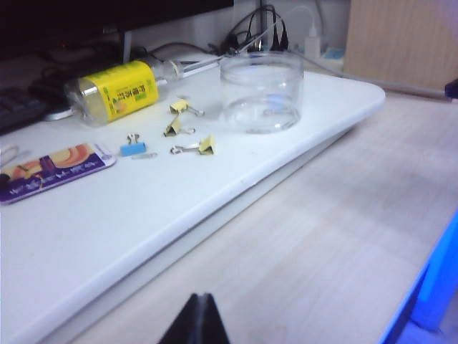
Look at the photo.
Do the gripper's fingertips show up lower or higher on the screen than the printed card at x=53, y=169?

lower

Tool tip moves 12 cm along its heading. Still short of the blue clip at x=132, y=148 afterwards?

yes

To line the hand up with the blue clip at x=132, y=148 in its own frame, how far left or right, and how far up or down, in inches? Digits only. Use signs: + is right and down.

(-4.2, 2.9)

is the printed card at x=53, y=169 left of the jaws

yes

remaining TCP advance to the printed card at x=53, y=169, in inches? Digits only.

9.2

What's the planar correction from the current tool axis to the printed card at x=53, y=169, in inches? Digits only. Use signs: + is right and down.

(-7.2, 3.3)

